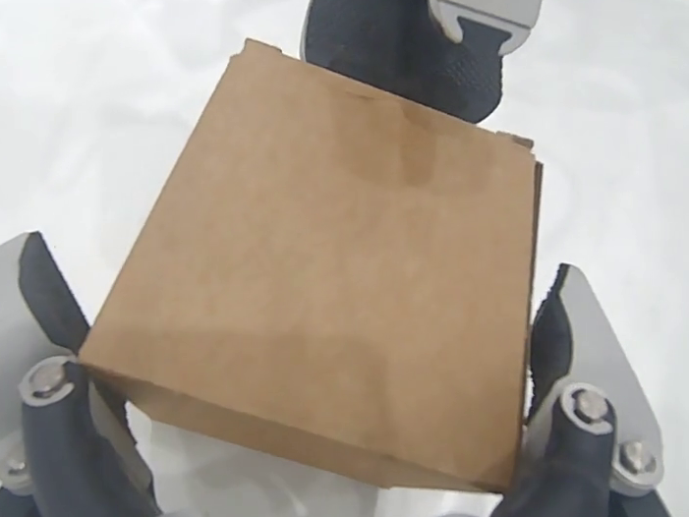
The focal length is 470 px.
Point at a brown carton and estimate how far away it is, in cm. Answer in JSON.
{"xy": [319, 294], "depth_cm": 8.9}
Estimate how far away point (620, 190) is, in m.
0.23
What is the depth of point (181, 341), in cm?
8.2
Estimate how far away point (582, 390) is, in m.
0.08
